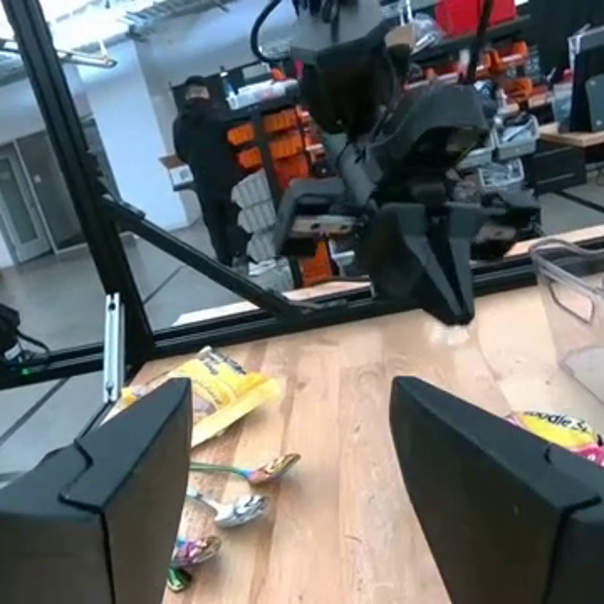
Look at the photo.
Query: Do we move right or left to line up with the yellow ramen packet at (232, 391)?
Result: Left!
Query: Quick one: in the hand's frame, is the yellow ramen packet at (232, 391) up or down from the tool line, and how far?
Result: Go 206 millimeters down.
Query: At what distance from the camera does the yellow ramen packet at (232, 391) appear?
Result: It's 523 millimeters away.
